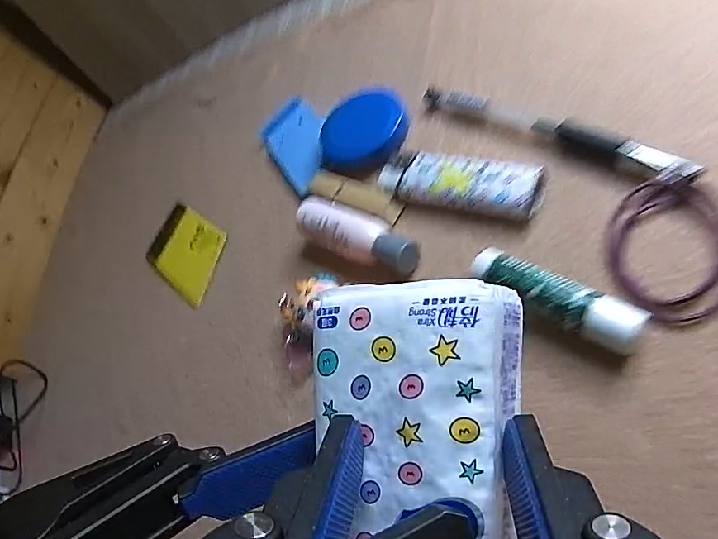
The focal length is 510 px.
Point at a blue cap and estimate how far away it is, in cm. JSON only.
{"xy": [366, 129], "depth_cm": 26.0}
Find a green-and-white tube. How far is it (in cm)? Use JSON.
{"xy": [604, 319], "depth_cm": 17.0}
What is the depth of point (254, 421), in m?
0.25
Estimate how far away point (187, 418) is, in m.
0.28
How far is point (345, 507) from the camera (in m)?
0.09
